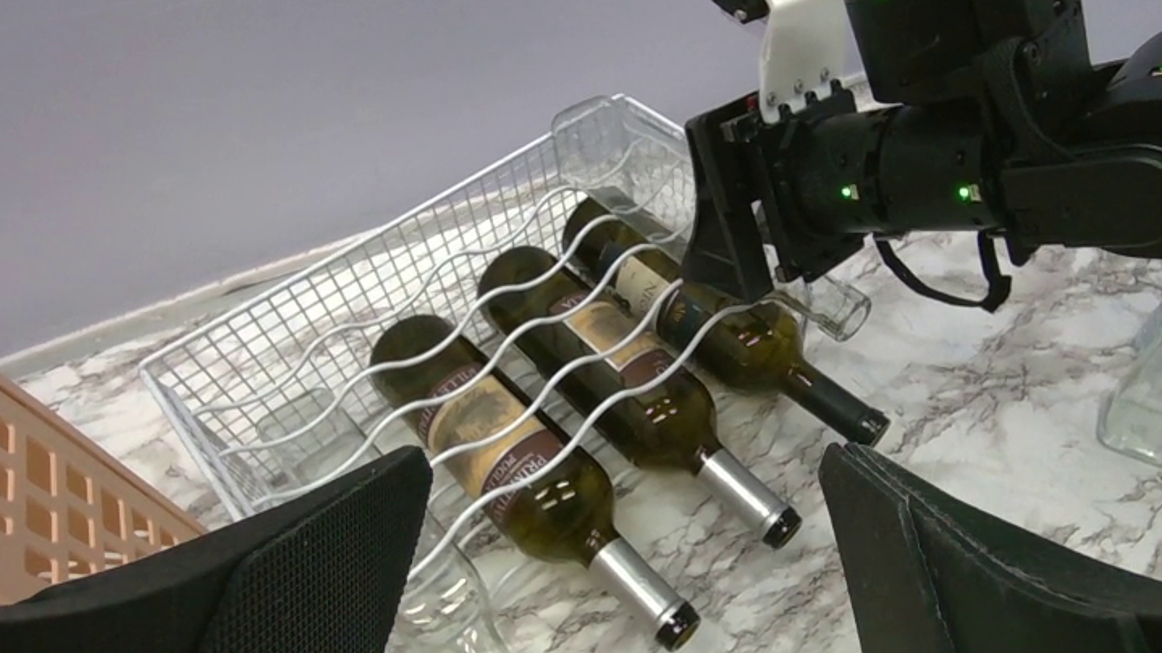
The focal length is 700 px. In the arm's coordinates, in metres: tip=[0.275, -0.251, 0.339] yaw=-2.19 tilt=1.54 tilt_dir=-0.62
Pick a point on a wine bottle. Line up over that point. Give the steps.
Wine bottle: pixel (551, 516)
Spot straight below the gripper: below the picture
Gap right in the picture ~ -0.056 m
Gap up in the picture ~ 0.113 m
Picture right, in the arm's axes = (cos(yaw), sin(yaw)) = (cos(-2.19), sin(-2.19)) = (-0.580, -0.814)
Picture up, in the arm's axes = (-sin(yaw), cos(yaw)) = (0.814, -0.580)
Move = gap right * picture right + gap up * picture up = -0.056 * (-0.580, -0.814) + 0.113 * (0.814, -0.580) = (0.124, -0.020) m
New position = tip + move = (0.275, -0.251) + (0.124, -0.020) = (0.399, -0.271) m
Distance to move = sqrt(0.124**2 + (-0.020)**2) = 0.126 m
Lined up before moving (within 0.02 m)? 0.126 >= 0.02, so no
